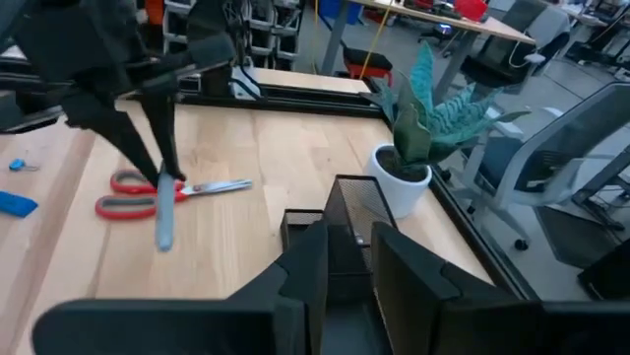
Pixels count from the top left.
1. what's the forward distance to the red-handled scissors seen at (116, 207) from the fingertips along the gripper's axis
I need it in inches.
9.9 inches
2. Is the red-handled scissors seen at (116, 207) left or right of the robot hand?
left
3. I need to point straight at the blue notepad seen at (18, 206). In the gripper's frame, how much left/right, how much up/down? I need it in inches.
13.5 inches to the left, then 3.7 inches down
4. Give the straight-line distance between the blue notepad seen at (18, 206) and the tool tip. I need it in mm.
417 millimeters
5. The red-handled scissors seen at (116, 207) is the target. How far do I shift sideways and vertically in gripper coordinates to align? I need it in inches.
10.0 inches to the left, then 4.4 inches down
